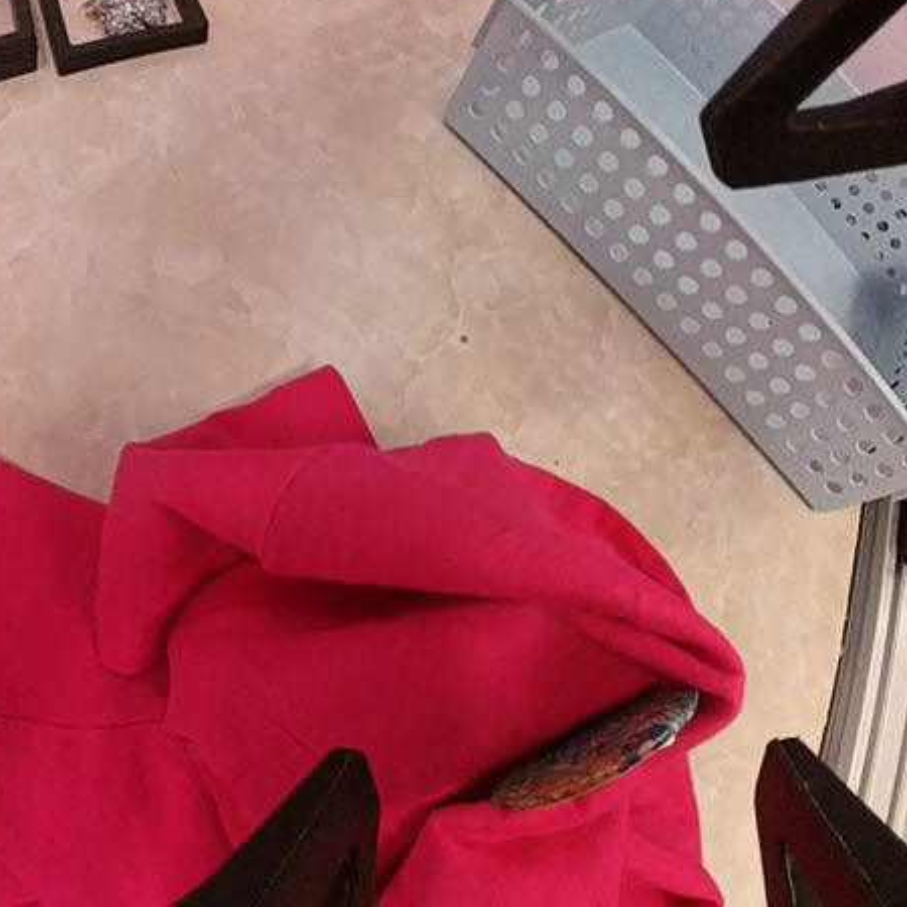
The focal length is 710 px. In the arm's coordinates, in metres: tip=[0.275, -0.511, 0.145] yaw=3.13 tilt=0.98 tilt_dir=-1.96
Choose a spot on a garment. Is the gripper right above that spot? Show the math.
Garment: at (436, 666)
Spot straight below the gripper: (459, 768)
Error right in the picture ≈ -0.005 m
Error up in the picture ≈ 0.020 m
Picture right, in the arm's axes = (cos(yaw), sin(yaw)) = (cos(3.13), sin(3.13)) = (-1.000, 0.012)
Picture up, in the arm's axes = (-sin(yaw), cos(yaw)) = (-0.012, -1.000)
Move = error right × picture right + error up × picture up = -0.005 × (-1.000, 0.012) + 0.020 × (-0.012, -1.000) = (0.005, -0.020) m
Target = tip + move = (0.275, -0.511) + (0.005, -0.020) = (0.280, -0.531) m
Distance to move = √(0.005² + (-0.020)²) = 0.021 m
Lined up (within 0.02 m)? 0.021 ≥ 0.02, so no
